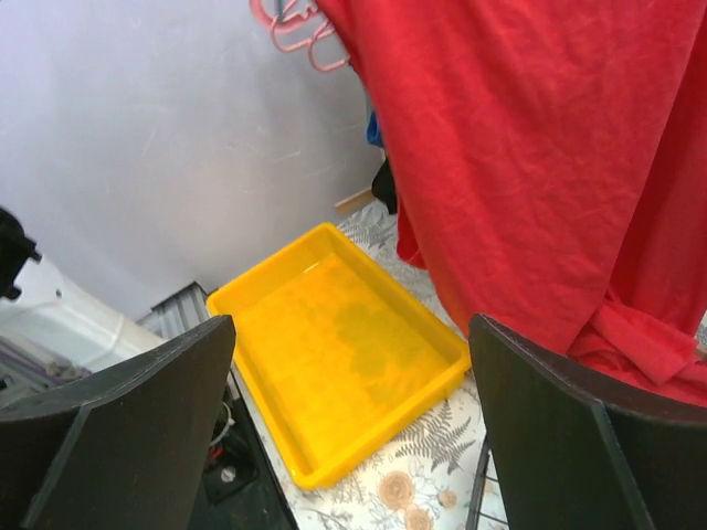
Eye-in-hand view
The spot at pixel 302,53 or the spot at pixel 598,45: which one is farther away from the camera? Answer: the spot at pixel 302,53
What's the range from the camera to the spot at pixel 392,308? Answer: 65.3 cm
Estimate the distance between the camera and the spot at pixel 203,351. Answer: 11.9 cm
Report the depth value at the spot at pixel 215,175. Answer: 74.3 cm
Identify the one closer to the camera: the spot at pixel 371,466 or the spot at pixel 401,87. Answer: the spot at pixel 401,87
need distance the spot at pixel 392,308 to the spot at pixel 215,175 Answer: 37.9 cm
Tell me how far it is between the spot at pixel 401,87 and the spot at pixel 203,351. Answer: 25.6 cm
